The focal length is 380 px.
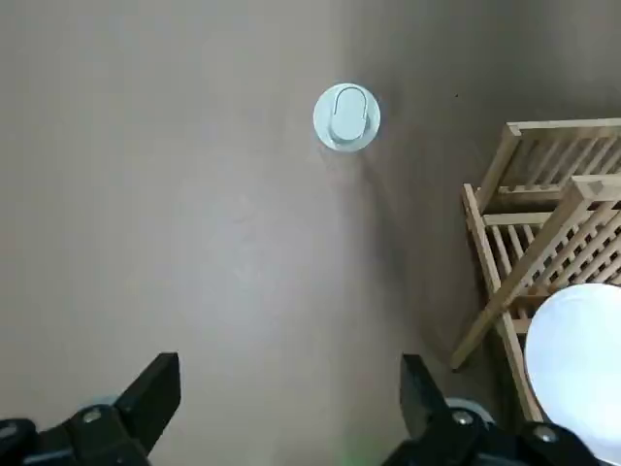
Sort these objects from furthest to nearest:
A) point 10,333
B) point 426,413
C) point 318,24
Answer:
point 10,333 > point 318,24 > point 426,413

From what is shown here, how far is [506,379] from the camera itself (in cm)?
62.4

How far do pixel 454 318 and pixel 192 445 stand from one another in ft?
1.64

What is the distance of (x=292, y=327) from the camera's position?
612 mm

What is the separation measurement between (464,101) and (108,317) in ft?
2.12

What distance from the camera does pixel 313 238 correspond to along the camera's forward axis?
583 millimetres

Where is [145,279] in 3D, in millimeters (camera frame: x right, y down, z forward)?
(-267, 65, 599)

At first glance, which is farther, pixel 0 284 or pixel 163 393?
pixel 0 284

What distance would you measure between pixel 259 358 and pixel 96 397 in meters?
0.29

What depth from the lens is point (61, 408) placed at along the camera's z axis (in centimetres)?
64.3

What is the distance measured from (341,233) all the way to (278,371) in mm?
254

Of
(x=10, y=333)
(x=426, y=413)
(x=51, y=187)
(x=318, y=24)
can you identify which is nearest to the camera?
(x=426, y=413)

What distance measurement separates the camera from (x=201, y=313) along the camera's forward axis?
610 millimetres

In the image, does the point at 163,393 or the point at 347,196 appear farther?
the point at 347,196

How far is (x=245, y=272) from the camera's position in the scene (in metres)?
0.60

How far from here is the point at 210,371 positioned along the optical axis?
629mm

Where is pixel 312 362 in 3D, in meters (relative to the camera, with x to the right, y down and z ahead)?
(0.001, 0.206, 0.623)

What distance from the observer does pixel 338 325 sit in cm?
61.1

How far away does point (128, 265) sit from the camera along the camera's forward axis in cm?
59.6

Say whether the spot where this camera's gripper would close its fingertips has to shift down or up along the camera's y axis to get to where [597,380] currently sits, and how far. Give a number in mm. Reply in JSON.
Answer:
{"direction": "down", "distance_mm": 105}

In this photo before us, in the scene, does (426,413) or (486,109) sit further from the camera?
(486,109)

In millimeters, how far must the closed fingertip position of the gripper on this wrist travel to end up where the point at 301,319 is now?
461

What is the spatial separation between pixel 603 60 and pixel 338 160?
1.298ft

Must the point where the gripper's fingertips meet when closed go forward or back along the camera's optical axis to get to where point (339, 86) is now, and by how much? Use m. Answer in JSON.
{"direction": "forward", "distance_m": 0.157}

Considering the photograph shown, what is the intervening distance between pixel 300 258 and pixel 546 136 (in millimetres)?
366

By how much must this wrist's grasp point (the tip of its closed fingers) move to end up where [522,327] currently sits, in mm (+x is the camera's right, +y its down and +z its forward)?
(263, 57, 296)

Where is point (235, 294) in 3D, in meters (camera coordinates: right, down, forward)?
(-0.123, 0.090, 0.603)
